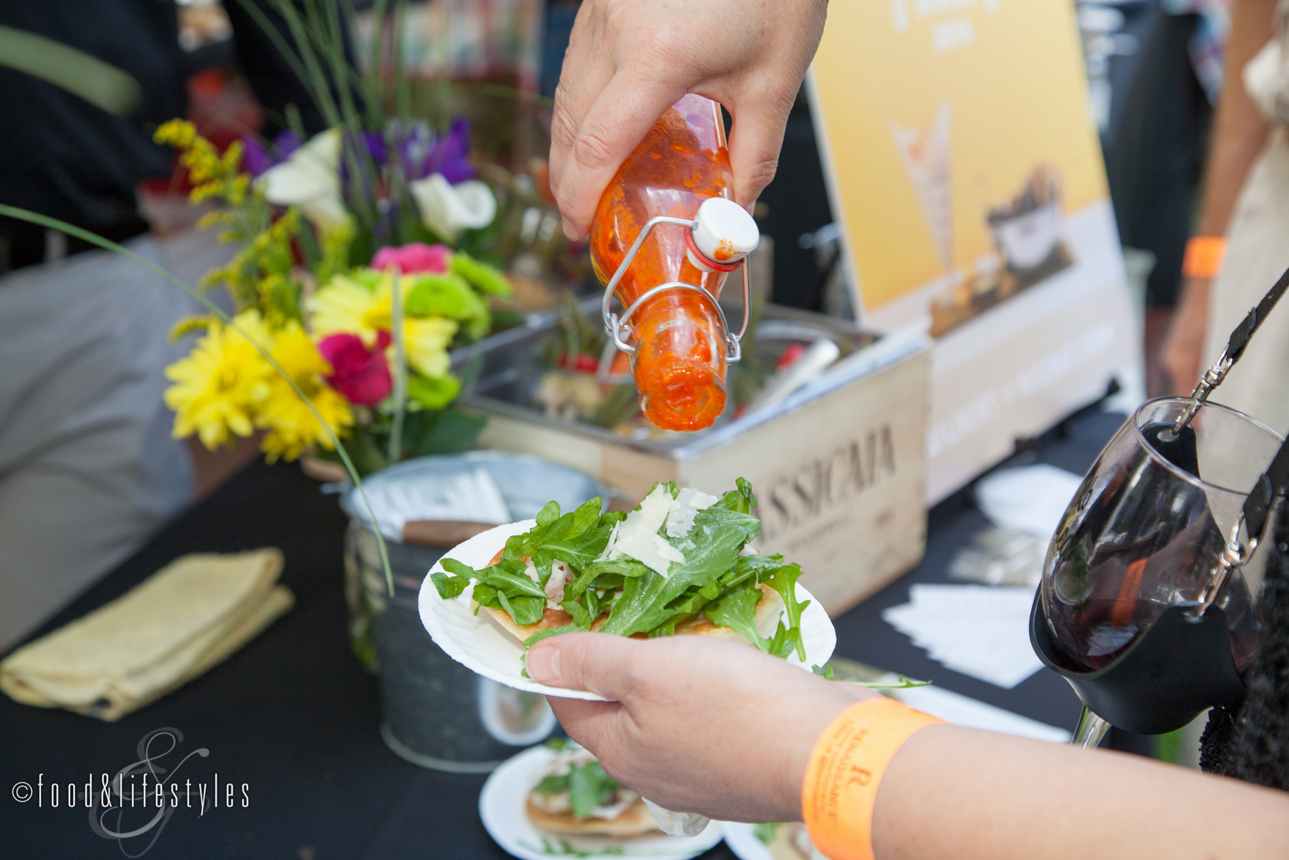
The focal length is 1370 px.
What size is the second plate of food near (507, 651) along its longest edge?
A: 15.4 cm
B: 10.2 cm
A
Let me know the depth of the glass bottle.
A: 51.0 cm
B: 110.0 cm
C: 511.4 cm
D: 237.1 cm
A
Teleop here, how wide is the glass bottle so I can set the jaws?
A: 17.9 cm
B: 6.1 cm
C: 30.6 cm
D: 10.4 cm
B
